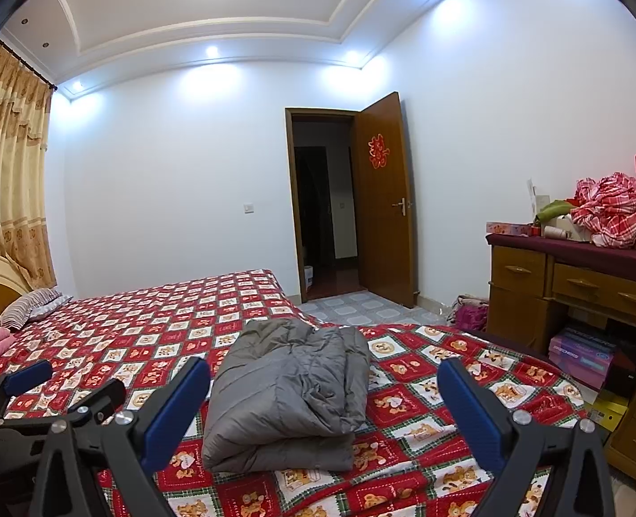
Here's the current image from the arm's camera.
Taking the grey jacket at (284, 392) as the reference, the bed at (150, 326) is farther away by 0.5 meters.
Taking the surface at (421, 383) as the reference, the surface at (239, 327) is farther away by 0.4 meters.
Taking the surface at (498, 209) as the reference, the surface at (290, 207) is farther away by 1.2 meters.
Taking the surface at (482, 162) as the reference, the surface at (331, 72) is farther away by 1.1 meters.
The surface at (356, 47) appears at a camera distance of 2.3 meters.
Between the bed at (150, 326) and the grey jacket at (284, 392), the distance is 0.8 meters.
